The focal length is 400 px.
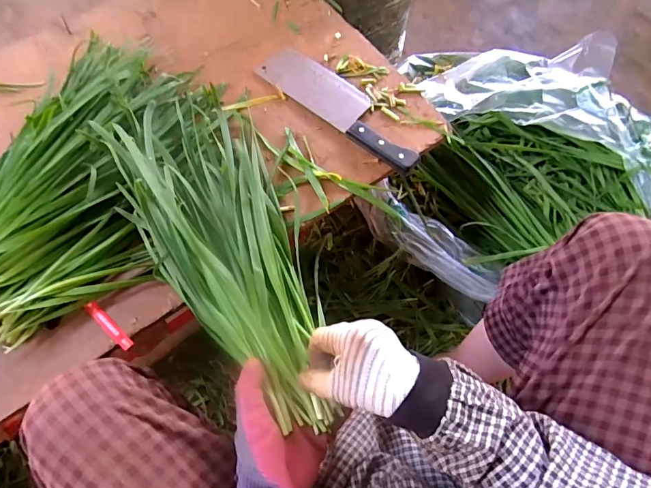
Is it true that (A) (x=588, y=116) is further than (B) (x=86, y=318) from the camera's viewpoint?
Yes

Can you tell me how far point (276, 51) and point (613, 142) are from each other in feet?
1.682

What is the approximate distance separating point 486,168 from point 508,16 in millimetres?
879

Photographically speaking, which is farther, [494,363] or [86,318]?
[494,363]

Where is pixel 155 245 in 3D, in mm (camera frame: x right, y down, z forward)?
(-192, 1, 452)

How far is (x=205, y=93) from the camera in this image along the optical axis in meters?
0.545

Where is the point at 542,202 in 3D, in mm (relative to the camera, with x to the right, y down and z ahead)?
(336, -64, 629)

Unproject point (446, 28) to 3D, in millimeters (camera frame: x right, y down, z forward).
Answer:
(348, -623, 1173)

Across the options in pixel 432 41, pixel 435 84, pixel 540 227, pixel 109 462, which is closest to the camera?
pixel 109 462

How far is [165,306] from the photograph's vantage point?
448 mm

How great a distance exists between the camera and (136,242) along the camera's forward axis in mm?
475

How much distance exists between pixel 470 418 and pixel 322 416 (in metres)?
0.138

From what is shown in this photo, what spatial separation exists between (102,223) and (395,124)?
0.387 meters

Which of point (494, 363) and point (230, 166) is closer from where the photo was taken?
point (230, 166)

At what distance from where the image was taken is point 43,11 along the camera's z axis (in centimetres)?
112.0

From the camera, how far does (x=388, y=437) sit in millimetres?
452

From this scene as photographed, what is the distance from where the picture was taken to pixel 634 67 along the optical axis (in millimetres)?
1202

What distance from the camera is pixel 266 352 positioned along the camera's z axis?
1.317 ft

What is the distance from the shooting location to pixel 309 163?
51.2 cm

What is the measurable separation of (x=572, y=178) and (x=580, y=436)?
45.1cm

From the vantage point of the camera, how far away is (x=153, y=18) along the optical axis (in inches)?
25.12

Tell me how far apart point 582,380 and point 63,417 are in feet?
1.530

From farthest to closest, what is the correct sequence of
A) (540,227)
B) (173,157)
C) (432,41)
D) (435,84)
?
(432,41) → (435,84) → (540,227) → (173,157)
